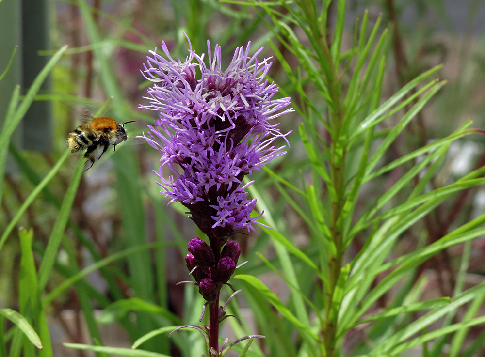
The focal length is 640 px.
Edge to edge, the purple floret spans 4.1 centimeters.
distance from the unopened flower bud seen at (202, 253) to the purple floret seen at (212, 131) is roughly 3.3 centimeters
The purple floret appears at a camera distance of 17.0 centimeters.
